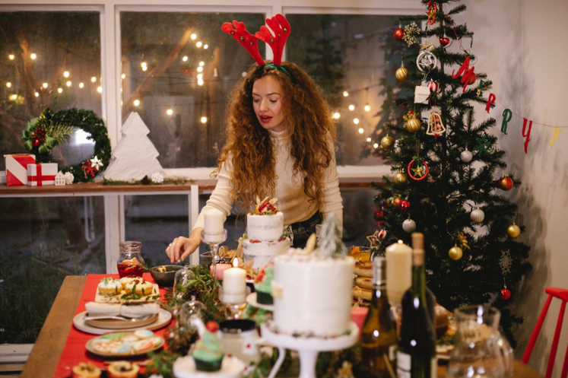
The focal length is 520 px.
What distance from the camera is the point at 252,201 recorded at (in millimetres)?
2434

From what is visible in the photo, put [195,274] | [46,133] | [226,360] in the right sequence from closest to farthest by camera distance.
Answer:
[226,360]
[195,274]
[46,133]

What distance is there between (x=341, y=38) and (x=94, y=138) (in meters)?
1.93

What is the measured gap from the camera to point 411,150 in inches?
107

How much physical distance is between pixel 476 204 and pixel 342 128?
133cm

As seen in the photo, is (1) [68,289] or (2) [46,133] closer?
(1) [68,289]

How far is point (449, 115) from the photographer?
104 inches

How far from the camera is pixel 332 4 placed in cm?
379

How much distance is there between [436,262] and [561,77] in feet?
3.59

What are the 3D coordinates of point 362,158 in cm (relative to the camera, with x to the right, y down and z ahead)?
(60, -23, 395)

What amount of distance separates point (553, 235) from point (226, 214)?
1665 millimetres

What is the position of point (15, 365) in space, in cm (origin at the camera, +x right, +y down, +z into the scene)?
(-181, 119, 347)

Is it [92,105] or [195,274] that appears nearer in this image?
[195,274]

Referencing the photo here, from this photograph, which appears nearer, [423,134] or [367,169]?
[423,134]

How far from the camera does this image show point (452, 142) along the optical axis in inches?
107

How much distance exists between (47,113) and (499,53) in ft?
9.58

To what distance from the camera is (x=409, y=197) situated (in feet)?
8.89

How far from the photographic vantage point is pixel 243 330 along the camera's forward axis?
112 centimetres

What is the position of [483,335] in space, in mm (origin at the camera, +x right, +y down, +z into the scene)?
(406, 296, 1045)

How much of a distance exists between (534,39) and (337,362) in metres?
2.39

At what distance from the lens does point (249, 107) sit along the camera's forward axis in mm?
2484

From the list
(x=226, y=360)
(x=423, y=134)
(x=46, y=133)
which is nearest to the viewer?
(x=226, y=360)

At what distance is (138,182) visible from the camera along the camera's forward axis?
3.43 m
